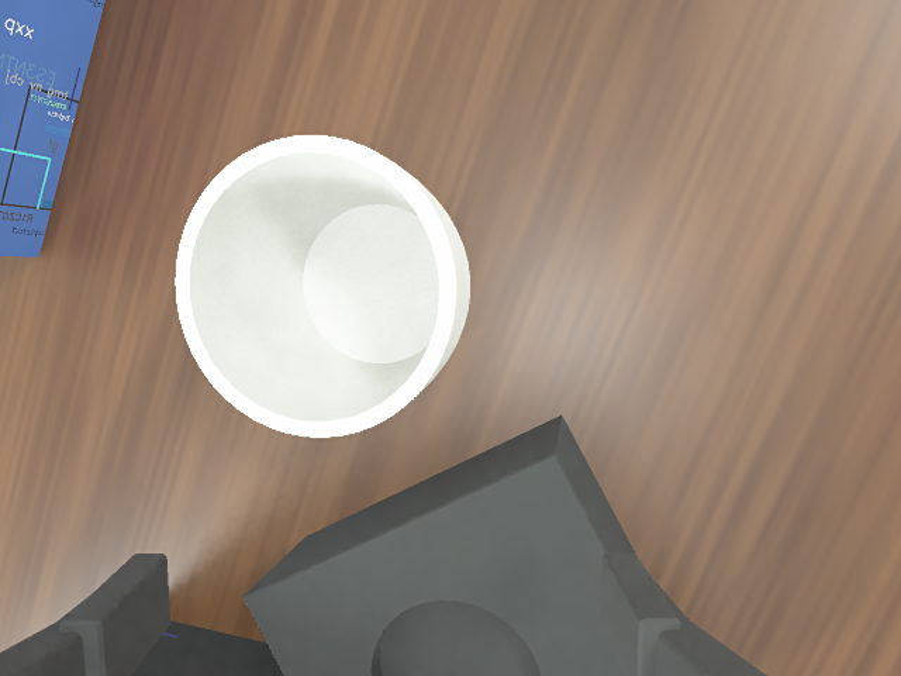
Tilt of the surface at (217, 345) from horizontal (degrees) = 89
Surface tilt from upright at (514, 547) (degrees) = 90
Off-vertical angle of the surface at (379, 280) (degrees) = 90
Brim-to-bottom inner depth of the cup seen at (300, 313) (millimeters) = 43
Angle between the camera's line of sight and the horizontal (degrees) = 76
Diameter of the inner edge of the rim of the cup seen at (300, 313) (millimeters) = 55
